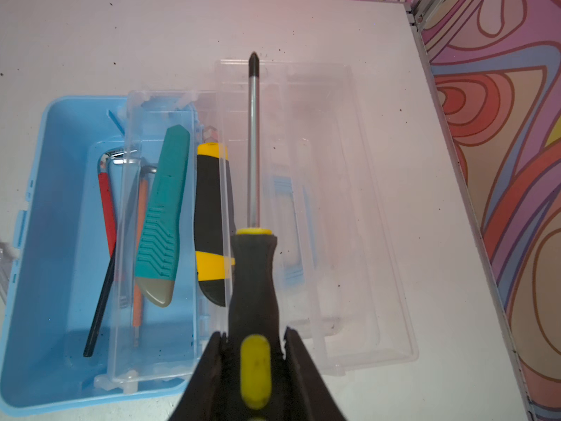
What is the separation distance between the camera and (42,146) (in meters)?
0.203

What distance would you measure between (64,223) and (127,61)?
24.6 centimetres

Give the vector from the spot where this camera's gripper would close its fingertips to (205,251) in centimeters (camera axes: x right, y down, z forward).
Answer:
(-5.0, -1.8, 9.7)

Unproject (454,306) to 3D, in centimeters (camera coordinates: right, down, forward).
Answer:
(21.7, 11.4, 32.9)

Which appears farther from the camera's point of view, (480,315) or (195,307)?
(480,315)

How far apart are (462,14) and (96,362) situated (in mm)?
730

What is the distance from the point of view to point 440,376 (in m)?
0.300

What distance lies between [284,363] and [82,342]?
0.271 meters

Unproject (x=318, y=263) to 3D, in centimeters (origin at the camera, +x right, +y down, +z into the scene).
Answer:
(4.5, 6.3, 30.6)

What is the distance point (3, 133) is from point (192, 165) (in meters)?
0.281

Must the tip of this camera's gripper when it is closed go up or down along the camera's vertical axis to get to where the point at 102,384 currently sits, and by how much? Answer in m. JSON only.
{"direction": "down", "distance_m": 0.078}

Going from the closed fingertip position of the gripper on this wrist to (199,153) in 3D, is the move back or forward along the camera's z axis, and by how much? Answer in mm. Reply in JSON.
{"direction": "forward", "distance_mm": 127}

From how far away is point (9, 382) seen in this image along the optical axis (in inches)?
6.18

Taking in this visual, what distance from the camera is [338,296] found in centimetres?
30.0

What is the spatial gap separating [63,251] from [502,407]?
521mm

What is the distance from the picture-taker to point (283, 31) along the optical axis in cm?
40.7

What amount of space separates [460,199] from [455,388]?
0.231 metres

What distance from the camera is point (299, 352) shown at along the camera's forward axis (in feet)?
0.240

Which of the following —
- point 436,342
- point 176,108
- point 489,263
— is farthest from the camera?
point 489,263

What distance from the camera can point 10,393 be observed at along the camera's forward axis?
0.155 m

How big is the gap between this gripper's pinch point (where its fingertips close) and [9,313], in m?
0.219

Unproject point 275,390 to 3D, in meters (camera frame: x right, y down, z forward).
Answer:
(-0.002, 0.046, 0.064)

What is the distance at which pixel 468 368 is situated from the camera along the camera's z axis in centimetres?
31.0

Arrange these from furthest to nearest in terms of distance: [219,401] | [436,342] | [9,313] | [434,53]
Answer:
[434,53]
[436,342]
[9,313]
[219,401]

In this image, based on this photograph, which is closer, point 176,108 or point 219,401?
point 219,401

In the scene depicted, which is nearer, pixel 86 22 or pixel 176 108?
pixel 176 108

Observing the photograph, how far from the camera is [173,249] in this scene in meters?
0.190
